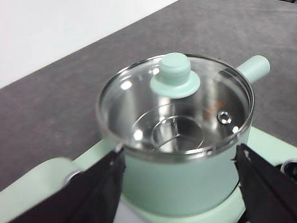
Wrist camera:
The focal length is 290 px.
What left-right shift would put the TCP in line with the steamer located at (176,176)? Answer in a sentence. Lining my fingers up with the steamer located at (176,176) takes a sideways move of 0.005 m left.
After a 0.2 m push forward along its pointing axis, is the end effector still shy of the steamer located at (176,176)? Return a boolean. false
